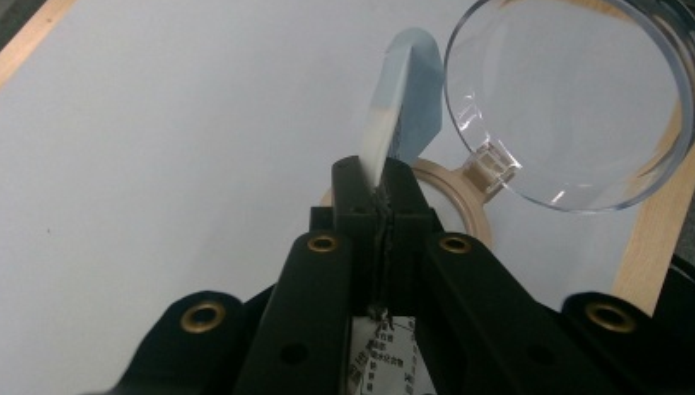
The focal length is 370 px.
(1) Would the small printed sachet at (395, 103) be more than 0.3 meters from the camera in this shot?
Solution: No
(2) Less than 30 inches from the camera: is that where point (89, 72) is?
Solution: Yes
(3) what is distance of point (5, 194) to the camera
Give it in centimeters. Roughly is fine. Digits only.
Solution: 29
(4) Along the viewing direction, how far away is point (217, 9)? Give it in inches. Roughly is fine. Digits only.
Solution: 13
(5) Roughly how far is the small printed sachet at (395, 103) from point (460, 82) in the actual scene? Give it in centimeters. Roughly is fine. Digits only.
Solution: 3
